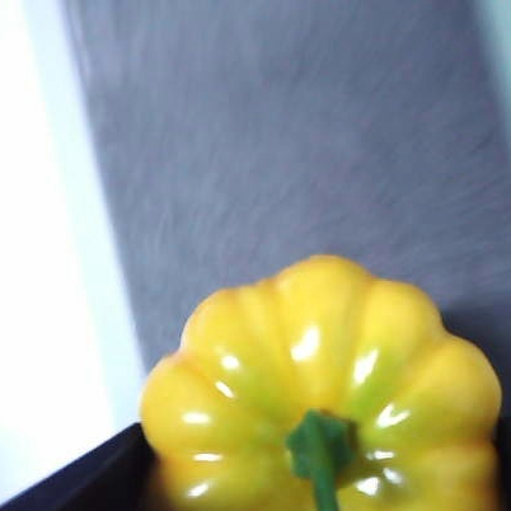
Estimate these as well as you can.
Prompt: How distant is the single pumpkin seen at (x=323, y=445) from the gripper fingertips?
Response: approximately 0.02 m

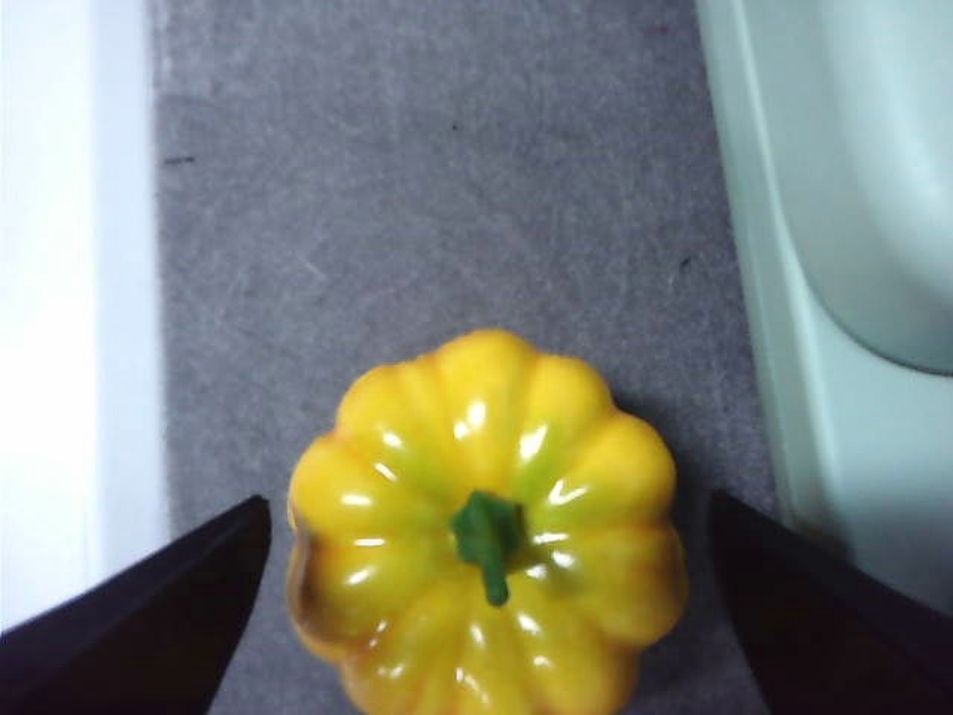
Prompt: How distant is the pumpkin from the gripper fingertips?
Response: approximately 0.01 m

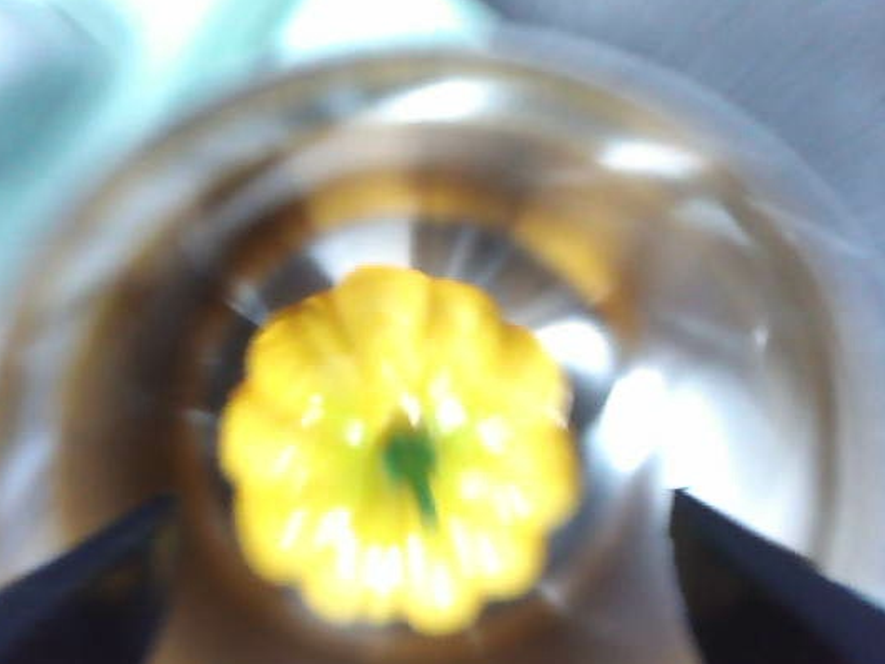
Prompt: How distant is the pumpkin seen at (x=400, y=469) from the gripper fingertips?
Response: approximately 0.03 m

